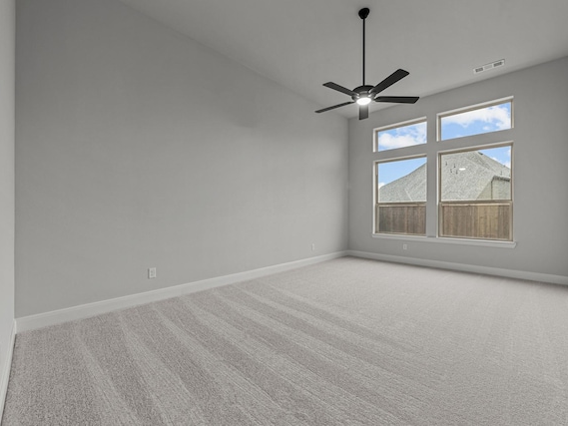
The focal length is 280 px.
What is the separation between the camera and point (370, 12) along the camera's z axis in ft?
10.3

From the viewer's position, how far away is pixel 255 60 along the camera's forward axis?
414cm

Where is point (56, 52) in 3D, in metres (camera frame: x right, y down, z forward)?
(-2.18, -1.54, 2.58)

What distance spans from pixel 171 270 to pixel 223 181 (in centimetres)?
141

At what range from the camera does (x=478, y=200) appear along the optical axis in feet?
16.1

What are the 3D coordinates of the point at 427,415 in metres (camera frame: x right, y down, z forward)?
(0.75, 1.06, 1.47)

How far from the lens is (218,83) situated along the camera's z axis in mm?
3929

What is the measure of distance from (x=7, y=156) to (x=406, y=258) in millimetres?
5870

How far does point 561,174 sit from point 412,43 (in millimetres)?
2853

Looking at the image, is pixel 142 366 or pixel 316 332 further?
pixel 316 332

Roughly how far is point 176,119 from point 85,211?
1.51 metres

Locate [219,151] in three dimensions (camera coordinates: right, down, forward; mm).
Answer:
(-935, -887, 3922)

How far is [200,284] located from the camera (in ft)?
12.0

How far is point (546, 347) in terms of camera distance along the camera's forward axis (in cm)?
222

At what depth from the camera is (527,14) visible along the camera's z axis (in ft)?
10.4

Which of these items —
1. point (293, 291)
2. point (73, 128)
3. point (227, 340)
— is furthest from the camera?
point (293, 291)

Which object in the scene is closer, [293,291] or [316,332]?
[316,332]

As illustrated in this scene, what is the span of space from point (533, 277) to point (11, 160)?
21.3ft

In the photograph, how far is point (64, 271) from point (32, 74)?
72.9 inches

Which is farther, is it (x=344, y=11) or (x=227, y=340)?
(x=344, y=11)

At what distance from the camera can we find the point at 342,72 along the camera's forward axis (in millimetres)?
4470

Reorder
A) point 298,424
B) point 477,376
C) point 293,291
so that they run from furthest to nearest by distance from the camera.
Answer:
point 293,291, point 477,376, point 298,424

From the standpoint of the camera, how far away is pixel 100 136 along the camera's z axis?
2832 mm
